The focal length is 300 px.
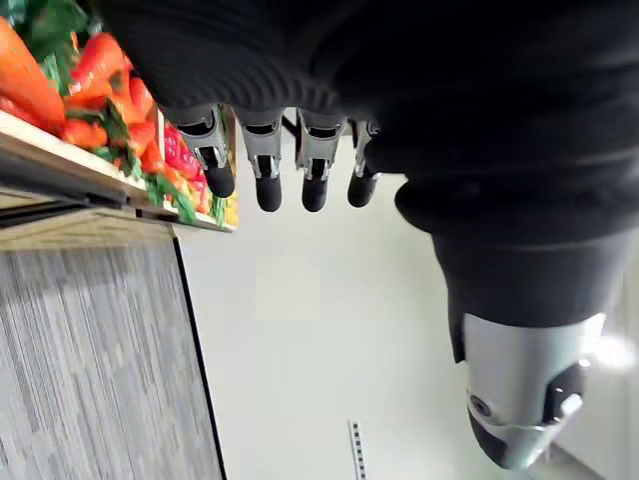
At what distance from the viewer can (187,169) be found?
0.647m

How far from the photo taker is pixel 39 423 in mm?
885

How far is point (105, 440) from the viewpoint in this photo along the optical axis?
1149mm

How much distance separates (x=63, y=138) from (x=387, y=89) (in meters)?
0.388

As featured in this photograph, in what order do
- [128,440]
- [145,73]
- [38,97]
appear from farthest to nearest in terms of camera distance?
1. [128,440]
2. [38,97]
3. [145,73]

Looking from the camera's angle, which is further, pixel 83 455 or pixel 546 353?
pixel 83 455

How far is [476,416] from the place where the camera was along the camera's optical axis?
10.9 centimetres

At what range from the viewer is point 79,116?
12.94 inches

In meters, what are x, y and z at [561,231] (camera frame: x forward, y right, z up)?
(0.054, 0.042, 0.003)

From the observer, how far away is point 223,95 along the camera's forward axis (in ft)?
0.266

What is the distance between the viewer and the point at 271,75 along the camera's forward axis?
0.226 feet

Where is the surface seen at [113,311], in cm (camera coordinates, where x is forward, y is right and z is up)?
(134.5, -95.6, -27.3)

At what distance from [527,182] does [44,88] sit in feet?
1.283

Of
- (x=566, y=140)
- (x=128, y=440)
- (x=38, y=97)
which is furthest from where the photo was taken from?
(x=128, y=440)

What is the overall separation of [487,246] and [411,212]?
20 mm

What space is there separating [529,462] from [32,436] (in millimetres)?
1277

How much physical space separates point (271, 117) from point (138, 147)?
0.424 m

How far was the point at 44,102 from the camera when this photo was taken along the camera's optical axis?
27.4cm

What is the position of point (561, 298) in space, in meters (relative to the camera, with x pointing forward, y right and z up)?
(0.063, 0.049, -0.010)

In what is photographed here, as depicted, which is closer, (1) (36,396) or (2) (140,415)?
(1) (36,396)

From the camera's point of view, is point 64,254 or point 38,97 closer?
point 38,97

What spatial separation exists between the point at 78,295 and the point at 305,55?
1.451 meters

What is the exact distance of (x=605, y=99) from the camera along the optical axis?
0.152ft
